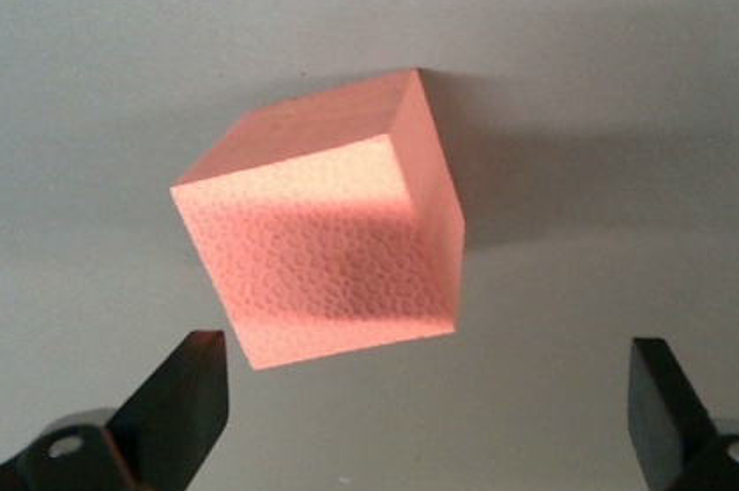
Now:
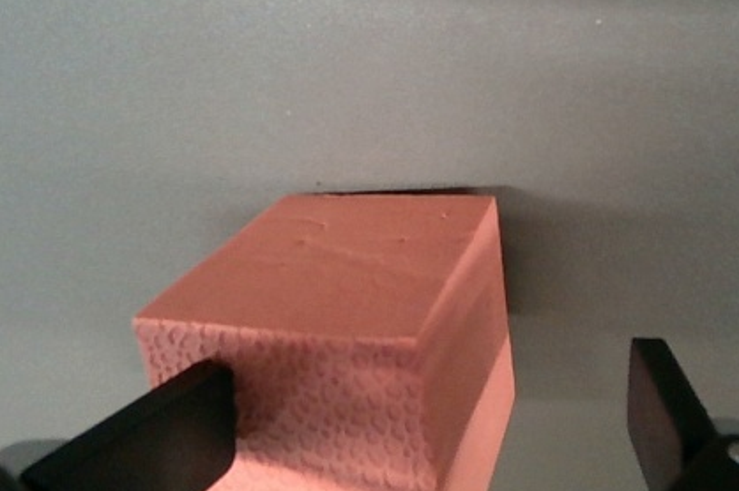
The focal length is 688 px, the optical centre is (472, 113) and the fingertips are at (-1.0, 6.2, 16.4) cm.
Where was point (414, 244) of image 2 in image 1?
[367, 100]
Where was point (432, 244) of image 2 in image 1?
[380, 96]
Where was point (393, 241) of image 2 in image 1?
[350, 103]
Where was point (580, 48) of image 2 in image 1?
out of view
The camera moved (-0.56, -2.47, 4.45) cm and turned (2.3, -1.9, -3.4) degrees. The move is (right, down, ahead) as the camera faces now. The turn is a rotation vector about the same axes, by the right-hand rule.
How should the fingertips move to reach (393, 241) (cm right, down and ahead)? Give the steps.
In image 1: (350, 103)
Lens distortion: small
Corrected for the turn = (350, 103) rotated by (-2.3, 1.9, 3.4) degrees = (373, 124)
Disparity in y = 124 - 241 = -117 px
Pixels from centre = 124 - 113 = 11 px
Depth = (focal length · move down - pixels from centre · move ahead) / disparity = (688 · (-2.47) - 11 · 4.45) / (-117) = (-1699.36 - 48.95) / (-117) = -1748.31 / (-117) = 14.9 cm
Right of the camera = (x - centre x) · depth / focal length = (393 - 472) · 14.9 / 688 = -1.7 cm
Down from the camera = (y - centre y) · depth / focal length = (241 - 113) · 14.9 / 688 = 2.8 cm
Offset = (right, down, depth) - fingertips = (-1.7, 2.8, 14.9) - (-1.0, 6.2, 16.4) = (-0.7, -3.4, -1.5) cm
Between the fingers? no
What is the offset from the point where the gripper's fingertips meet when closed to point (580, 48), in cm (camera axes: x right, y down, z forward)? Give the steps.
In image 1: out of view, so can't triangulate
Estimated depth ≈ 16.9 cm
Right of the camera = (x - centre x) · depth / focal length = (580 - 472) · 16.9 / 688 = 2.7 cm
Down from the camera = (y - centre y) · depth / focal length = (48 - 113) · 16.9 / 688 = -1.6 cm
Offset = (right, down, depth) - fingertips = (2.7, -1.6, 16.9) - (-1.0, 6.2, 16.4) = (3.7, -7.8, 0.5) cm
Between the fingers? no
